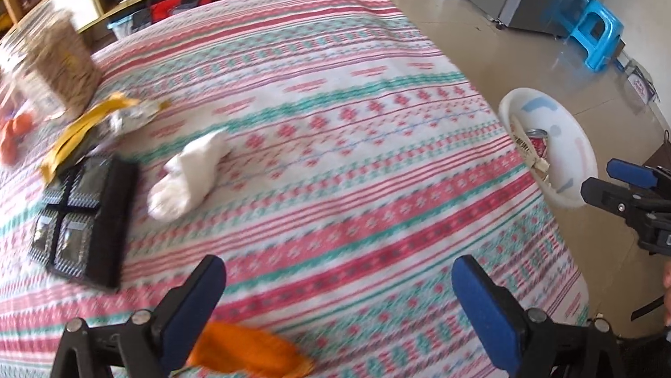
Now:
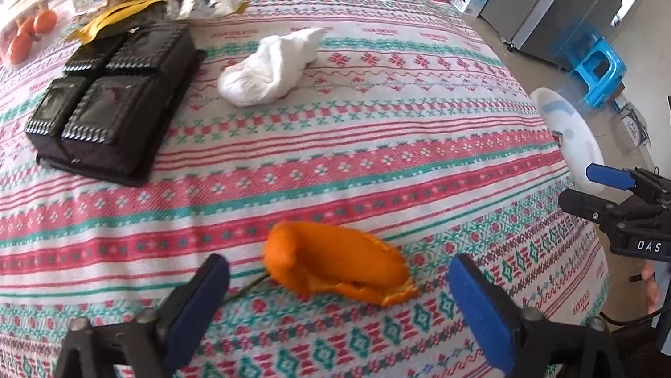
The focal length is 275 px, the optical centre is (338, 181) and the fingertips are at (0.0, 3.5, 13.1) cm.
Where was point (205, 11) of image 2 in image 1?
[133, 124]
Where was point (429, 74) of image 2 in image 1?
[355, 129]
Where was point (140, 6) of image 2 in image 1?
[79, 136]
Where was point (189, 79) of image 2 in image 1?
[132, 195]
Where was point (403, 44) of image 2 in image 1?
[329, 97]
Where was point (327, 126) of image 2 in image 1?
[239, 226]
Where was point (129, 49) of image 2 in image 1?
[79, 186]
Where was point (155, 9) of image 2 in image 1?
[93, 131]
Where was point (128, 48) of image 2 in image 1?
[78, 185]
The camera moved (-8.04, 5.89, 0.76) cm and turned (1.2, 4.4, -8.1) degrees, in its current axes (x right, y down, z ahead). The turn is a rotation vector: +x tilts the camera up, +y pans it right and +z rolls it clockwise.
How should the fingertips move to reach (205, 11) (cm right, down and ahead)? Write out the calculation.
In image 1: (133, 124)
Lens distortion: too large to triangulate
Estimated depth ~ 16.3 cm
Right of the camera ~ -10.2 cm
Down from the camera ~ -13.0 cm
From the fingertips = (right, down, depth) - fingertips = (-10.2, -13.0, 16.3) - (0.0, 3.5, 13.1) = (-10.2, -16.5, 3.2) cm
Between the fingers? no
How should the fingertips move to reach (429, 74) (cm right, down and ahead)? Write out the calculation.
In image 1: (355, 129)
Lens distortion: too large to triangulate
Estimated depth ~ 22.6 cm
Right of the camera ~ 8.3 cm
Down from the camera ~ -9.7 cm
From the fingertips = (right, down, depth) - fingertips = (8.3, -9.7, 22.6) - (0.0, 3.5, 13.1) = (8.3, -13.2, 9.5) cm
Between the fingers? no
